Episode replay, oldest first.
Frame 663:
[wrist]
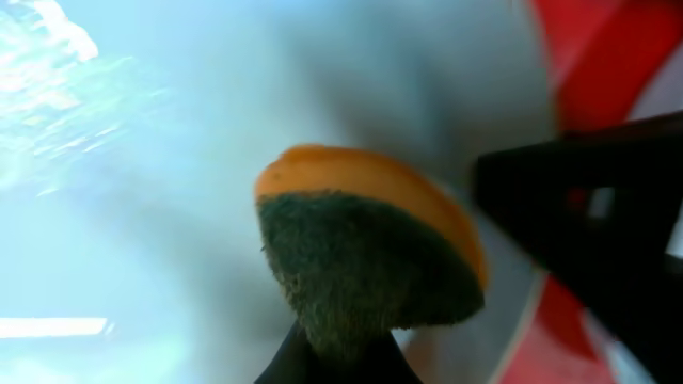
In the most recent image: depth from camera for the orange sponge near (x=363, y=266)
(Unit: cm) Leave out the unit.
7

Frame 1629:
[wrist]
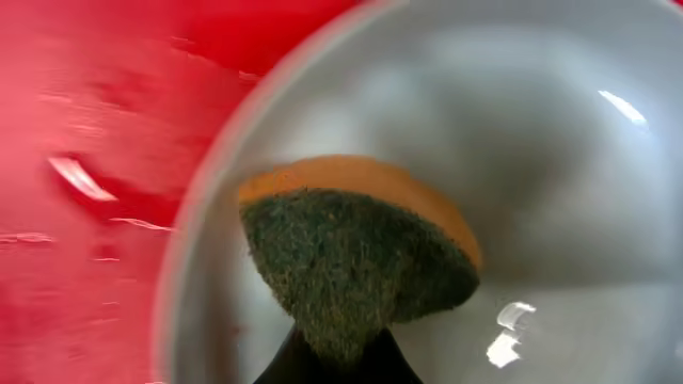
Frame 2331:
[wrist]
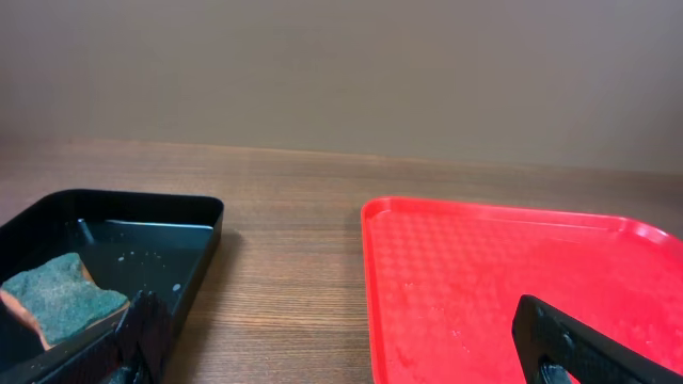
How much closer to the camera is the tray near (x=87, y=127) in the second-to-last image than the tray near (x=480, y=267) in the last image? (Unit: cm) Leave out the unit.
29

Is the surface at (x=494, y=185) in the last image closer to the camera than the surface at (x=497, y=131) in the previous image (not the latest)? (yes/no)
no

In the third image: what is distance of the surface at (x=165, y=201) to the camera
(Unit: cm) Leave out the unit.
38

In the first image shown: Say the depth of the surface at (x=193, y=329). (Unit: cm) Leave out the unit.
9

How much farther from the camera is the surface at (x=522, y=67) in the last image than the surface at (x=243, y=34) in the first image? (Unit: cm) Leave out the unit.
47

